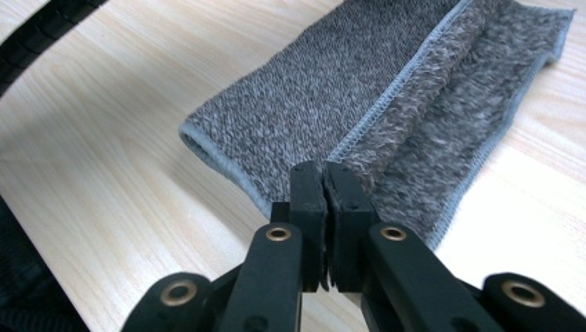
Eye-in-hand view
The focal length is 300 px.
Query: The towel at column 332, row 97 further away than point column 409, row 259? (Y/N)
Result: Y
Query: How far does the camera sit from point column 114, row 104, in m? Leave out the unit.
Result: 0.206
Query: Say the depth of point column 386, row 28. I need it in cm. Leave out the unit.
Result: 21.3
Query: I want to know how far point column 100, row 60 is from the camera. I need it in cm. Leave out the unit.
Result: 23.4
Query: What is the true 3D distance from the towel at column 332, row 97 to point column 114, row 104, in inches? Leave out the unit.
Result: 5.9
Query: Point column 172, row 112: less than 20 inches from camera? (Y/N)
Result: Y
